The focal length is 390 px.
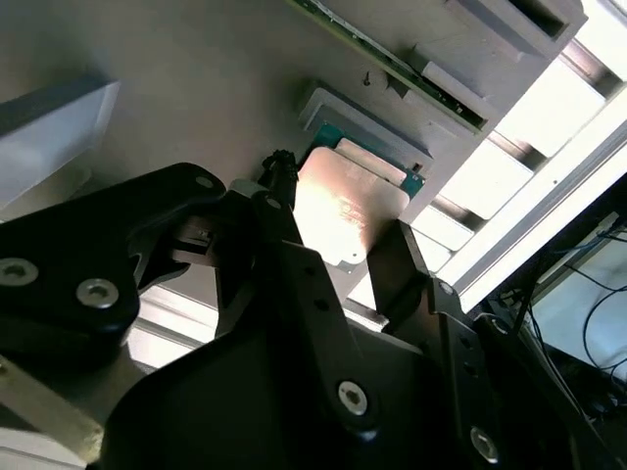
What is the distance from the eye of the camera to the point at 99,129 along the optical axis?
16.3 centimetres

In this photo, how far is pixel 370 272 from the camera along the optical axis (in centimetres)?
15.7

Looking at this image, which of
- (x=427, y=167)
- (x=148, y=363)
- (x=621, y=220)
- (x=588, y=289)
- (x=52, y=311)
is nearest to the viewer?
(x=52, y=311)

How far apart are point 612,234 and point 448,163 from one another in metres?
1.12

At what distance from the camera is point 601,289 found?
1139 mm

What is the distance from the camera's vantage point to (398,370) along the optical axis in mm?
83

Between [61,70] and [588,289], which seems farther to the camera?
[588,289]

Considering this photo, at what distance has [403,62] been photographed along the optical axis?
0.458 ft

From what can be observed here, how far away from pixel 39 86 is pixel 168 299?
124 mm

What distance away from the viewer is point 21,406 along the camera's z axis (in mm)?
60

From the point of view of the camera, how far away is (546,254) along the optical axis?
104.1 cm

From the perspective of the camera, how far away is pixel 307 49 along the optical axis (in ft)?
0.48

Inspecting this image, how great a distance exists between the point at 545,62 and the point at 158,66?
0.15 metres

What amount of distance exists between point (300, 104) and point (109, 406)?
12.8cm

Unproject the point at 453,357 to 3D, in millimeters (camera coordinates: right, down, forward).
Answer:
(31, 28, 86)

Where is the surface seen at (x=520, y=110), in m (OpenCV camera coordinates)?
(0.090, -0.053, 0.166)

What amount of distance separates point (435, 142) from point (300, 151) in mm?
59

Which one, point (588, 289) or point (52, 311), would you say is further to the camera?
point (588, 289)

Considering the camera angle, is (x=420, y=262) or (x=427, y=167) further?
(x=427, y=167)

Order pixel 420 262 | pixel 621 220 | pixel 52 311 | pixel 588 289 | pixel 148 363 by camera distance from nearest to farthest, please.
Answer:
pixel 52 311 < pixel 420 262 < pixel 148 363 < pixel 621 220 < pixel 588 289

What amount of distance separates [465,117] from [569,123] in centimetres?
6.7

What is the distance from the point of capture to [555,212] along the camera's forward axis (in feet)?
0.64

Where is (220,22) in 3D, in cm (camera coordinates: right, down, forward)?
(-3.4, -7.8, 14.3)
